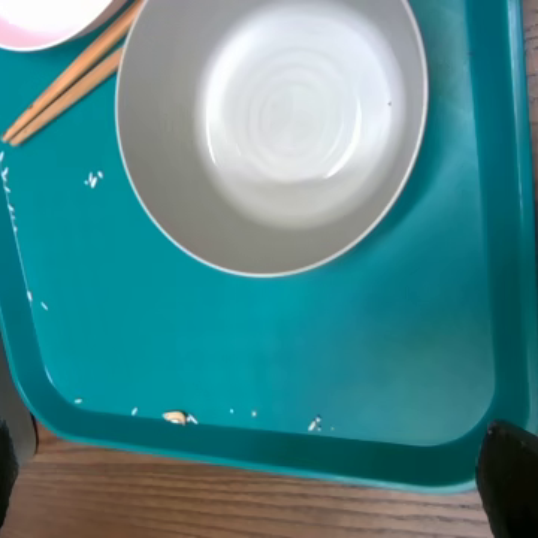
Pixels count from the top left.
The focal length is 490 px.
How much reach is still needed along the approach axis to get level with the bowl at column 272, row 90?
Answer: Roughly 153 millimeters ahead of the tips.
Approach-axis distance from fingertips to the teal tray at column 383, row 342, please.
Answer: That'd be 111 millimeters.
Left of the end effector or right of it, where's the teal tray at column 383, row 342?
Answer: Looks like right.
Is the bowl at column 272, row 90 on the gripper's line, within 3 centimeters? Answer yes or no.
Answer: no
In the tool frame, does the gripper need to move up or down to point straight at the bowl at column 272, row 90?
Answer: Move the gripper up.
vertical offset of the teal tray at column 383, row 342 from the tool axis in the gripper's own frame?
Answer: Move 49 millimeters down.
